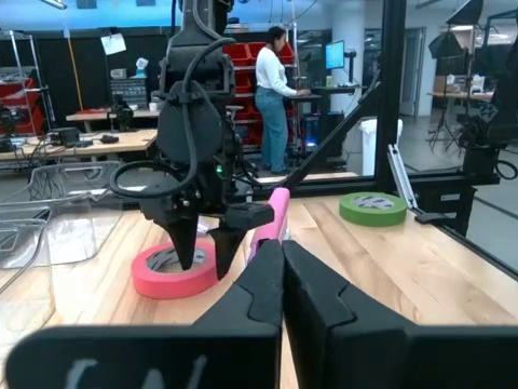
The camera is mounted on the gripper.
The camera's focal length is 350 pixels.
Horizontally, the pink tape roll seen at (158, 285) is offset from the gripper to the left.
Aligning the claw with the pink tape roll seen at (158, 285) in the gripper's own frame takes 126 millimetres left and 193 millimetres down.
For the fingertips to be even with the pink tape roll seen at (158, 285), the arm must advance 271 millimetres.
